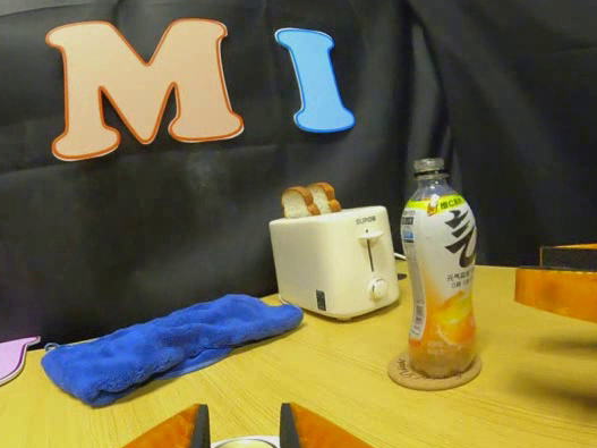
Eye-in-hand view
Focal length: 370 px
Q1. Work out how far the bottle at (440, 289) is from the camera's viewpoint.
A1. 26.5 cm

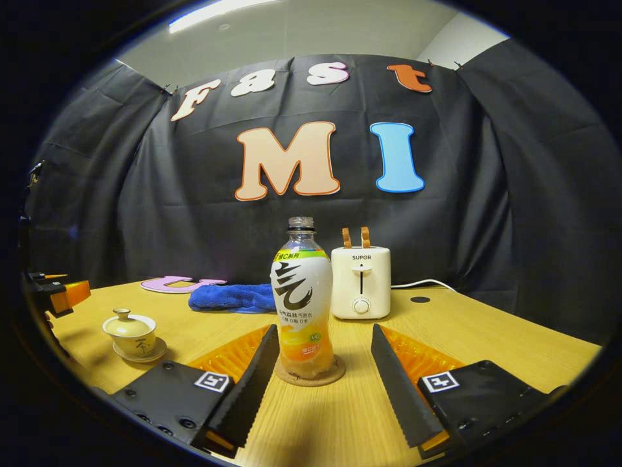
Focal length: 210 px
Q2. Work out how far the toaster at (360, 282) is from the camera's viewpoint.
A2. 45.7 cm

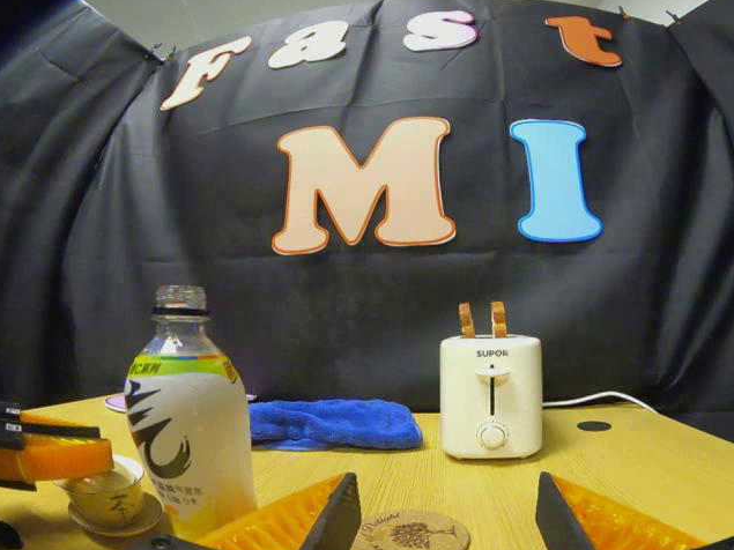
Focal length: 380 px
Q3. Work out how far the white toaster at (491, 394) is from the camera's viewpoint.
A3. 45.8 cm

